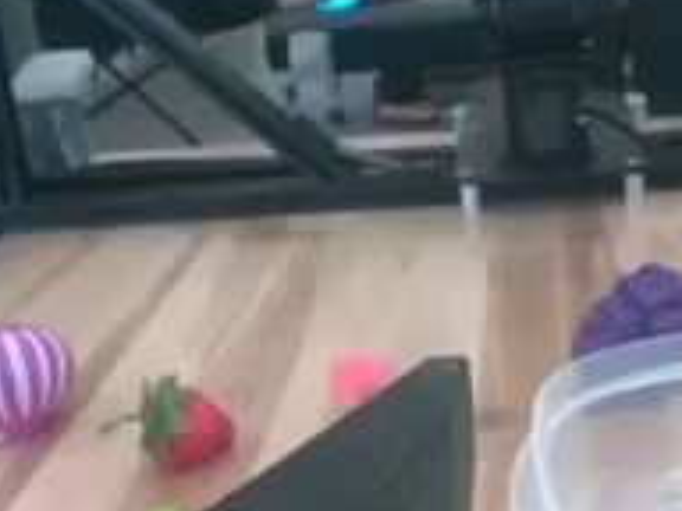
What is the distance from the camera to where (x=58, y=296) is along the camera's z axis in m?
0.70

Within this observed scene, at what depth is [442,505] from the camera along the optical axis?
91mm

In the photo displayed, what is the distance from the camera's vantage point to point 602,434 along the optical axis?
1.346ft

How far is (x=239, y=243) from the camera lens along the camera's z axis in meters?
0.75

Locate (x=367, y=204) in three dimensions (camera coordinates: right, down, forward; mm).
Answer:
(20, -34, 774)

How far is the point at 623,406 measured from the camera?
1.364 ft

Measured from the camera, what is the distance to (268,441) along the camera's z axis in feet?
1.67

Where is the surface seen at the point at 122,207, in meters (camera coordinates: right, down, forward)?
(-0.137, -0.032, 0.805)

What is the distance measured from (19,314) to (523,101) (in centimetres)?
32.1

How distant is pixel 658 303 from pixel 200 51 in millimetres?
383

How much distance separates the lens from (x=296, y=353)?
58.7 centimetres

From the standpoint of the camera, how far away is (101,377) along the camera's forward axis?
1.947 ft

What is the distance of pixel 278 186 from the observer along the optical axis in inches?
30.92

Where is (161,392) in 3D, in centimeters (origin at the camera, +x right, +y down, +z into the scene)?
(-6.9, 5.5, 49.7)
